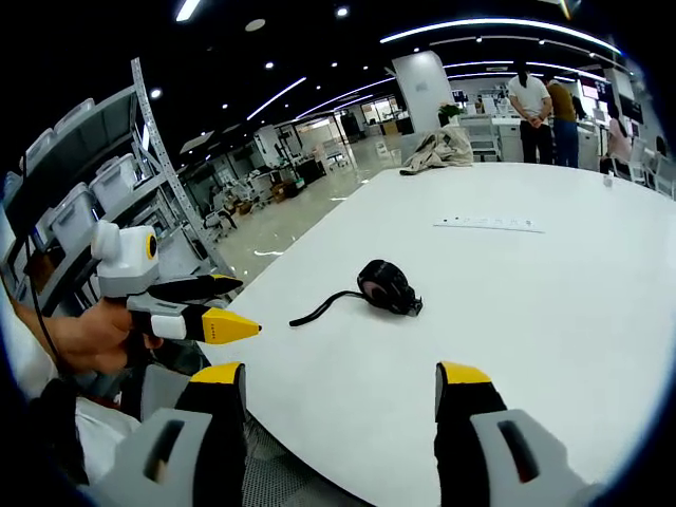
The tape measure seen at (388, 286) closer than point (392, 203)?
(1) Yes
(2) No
1
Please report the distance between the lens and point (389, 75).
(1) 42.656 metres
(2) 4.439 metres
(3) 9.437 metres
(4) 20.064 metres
2
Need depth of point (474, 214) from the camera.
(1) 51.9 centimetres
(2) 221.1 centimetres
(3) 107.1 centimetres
1
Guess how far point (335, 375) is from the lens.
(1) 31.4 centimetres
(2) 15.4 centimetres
1
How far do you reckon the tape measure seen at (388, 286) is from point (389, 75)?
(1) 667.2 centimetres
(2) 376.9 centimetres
1
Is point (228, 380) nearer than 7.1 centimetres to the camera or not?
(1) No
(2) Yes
1
